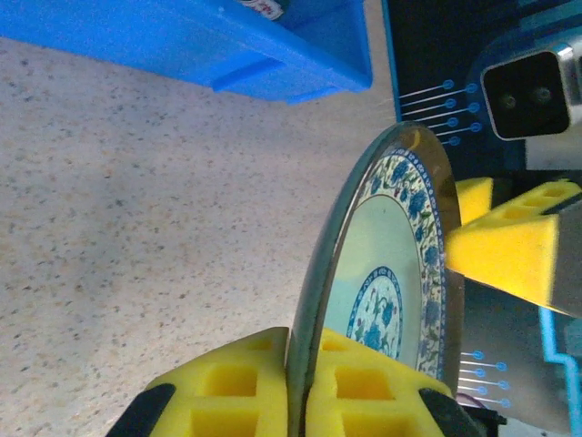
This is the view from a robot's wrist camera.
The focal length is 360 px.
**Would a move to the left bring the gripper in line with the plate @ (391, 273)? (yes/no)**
no

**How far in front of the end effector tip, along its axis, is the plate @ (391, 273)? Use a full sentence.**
Along where the gripper points, the separation between its tips and the plate @ (391, 273) is 57 millimeters.

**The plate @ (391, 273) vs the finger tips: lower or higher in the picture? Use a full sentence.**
In the picture, the plate @ (391, 273) appears higher than the finger tips.

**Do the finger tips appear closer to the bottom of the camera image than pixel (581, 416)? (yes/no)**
No.

